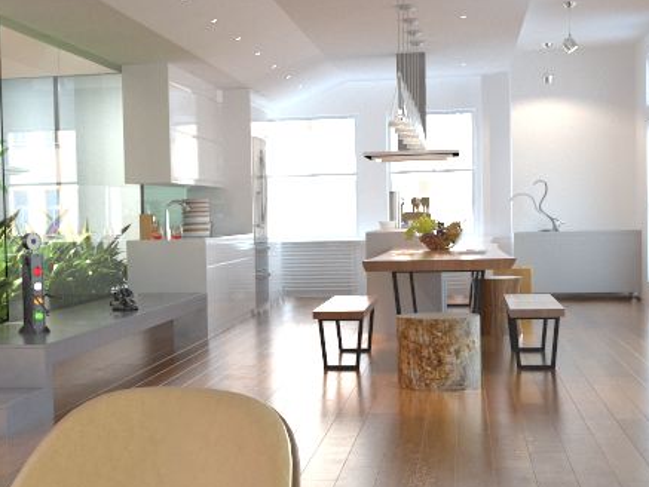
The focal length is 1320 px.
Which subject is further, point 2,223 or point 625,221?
point 625,221

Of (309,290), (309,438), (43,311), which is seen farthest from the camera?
(309,290)

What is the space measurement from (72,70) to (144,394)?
25.5ft

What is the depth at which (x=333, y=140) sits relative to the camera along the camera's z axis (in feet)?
52.2

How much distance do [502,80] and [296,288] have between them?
11.0 ft

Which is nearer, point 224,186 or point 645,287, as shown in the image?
point 224,186

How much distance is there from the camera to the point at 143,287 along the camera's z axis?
10.9m

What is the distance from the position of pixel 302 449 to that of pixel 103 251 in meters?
4.94

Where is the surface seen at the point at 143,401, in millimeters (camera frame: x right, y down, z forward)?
(-273, 239, 1969)

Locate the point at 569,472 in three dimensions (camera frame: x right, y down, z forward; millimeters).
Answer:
(907, 860, 5059)

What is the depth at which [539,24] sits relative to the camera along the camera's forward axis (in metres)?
12.7

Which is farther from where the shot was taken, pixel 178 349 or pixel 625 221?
pixel 625 221

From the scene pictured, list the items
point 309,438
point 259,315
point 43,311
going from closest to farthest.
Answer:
1. point 309,438
2. point 43,311
3. point 259,315

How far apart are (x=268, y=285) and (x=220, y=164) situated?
1.69 metres

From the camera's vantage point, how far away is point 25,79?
27.6ft

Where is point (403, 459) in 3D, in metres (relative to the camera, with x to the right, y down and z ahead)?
(0.31, 0.87, 5.34)

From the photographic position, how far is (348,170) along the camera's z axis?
626 inches

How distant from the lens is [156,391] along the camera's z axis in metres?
1.98

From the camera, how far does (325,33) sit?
447 inches

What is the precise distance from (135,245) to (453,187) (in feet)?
19.1

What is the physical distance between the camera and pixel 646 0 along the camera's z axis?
11.6 m

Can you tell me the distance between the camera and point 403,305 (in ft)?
35.7

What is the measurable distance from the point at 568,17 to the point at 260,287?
3.98 metres
